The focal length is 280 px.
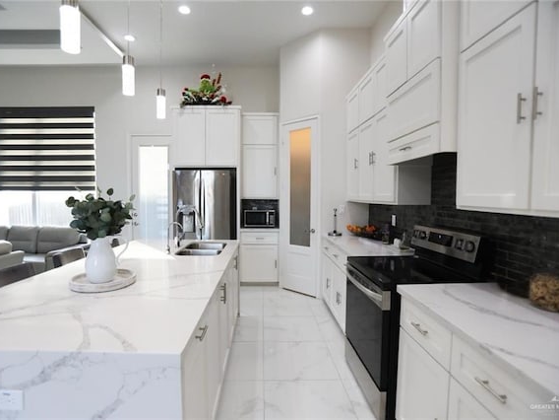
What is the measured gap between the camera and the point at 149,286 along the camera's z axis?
1.50 metres

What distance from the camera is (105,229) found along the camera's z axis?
1.41 m

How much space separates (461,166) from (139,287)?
1854 mm

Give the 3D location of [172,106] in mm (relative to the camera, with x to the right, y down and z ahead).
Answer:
(-1611, -1546, 4200)

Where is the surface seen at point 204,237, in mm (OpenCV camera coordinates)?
(-1131, 404, 4187)

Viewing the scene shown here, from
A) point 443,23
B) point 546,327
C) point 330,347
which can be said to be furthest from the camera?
point 330,347

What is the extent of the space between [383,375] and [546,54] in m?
1.69

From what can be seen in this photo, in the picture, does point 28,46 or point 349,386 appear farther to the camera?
point 28,46

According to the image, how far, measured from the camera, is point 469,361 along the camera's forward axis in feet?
3.50

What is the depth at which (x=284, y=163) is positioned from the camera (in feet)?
13.4

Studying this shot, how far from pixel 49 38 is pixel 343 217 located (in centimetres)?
478

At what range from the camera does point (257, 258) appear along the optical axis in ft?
14.1

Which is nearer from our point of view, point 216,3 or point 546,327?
point 546,327

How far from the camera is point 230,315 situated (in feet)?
7.81

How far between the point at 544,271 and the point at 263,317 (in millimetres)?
2516

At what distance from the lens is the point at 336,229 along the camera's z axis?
374 centimetres

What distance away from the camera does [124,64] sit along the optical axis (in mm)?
2258

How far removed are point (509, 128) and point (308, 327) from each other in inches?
97.2

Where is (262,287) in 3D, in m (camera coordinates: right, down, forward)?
(-0.27, 1.18, 4.33)

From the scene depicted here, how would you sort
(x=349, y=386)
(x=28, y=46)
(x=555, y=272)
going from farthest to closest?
(x=28, y=46) → (x=349, y=386) → (x=555, y=272)

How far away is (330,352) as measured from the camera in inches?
99.5

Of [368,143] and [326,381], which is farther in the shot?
[368,143]

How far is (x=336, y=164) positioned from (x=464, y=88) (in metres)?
2.26
